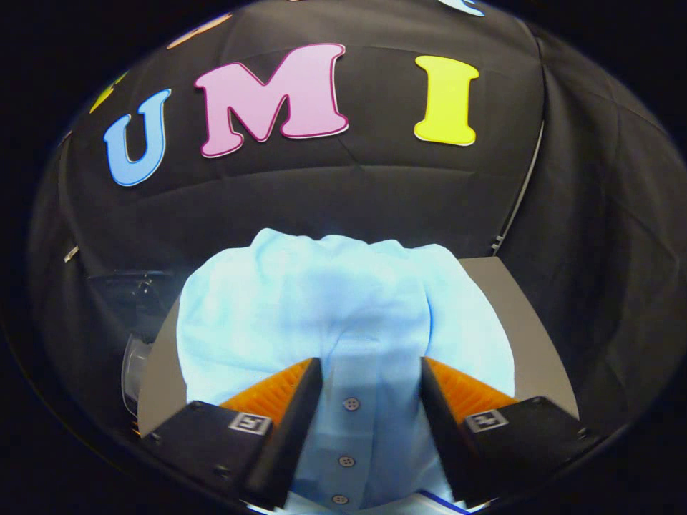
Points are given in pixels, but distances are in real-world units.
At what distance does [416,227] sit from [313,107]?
420 mm

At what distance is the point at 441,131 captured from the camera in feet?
1.37

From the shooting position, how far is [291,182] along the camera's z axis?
1.657ft

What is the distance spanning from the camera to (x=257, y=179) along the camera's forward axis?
0.49 m

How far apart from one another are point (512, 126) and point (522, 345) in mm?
567

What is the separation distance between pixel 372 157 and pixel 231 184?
0.34 metres

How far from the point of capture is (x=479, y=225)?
576 millimetres

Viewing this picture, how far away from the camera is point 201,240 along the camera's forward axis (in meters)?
0.59

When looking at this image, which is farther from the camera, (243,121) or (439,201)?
(439,201)

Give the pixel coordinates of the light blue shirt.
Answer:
(343, 315)

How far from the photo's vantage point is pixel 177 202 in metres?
0.51

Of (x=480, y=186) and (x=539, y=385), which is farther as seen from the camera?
(x=480, y=186)

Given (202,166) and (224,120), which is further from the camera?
(202,166)

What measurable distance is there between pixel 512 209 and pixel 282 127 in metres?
0.65

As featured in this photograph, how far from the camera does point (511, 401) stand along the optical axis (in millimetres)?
66

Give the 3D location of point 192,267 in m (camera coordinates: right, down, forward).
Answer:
(-0.500, 0.032, 0.659)

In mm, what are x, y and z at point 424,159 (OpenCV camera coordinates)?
(175, -257, 467)

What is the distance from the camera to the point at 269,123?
16.14 inches
